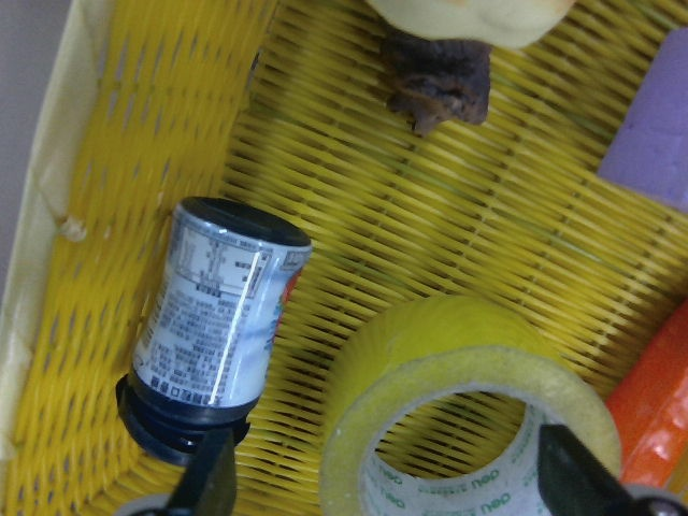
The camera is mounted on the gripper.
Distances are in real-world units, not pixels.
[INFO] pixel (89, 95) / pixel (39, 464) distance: 130 millimetres
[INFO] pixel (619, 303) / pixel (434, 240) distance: 89 millimetres
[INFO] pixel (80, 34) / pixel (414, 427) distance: 204 millimetres
